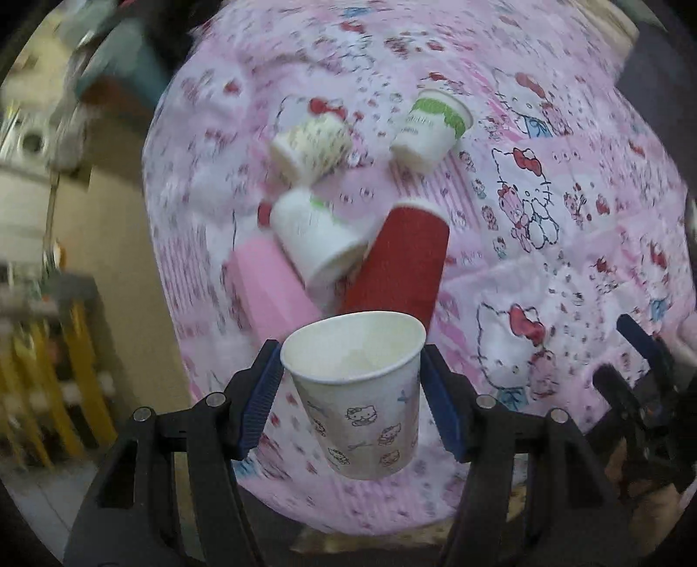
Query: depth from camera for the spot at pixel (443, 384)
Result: It's about 8 centimetres away.
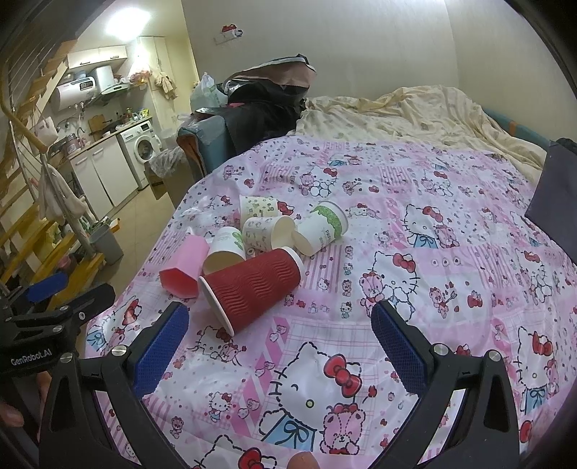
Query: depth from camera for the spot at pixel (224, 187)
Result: It's about 56 centimetres away.
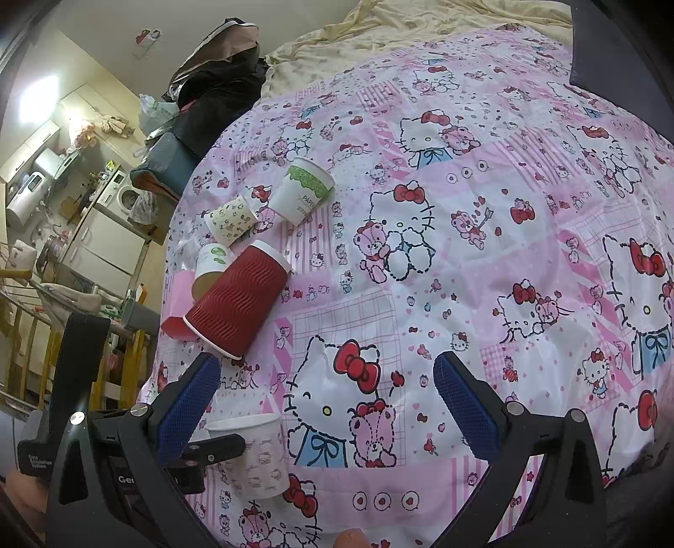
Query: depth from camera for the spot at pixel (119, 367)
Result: It's about 149 centimetres away.
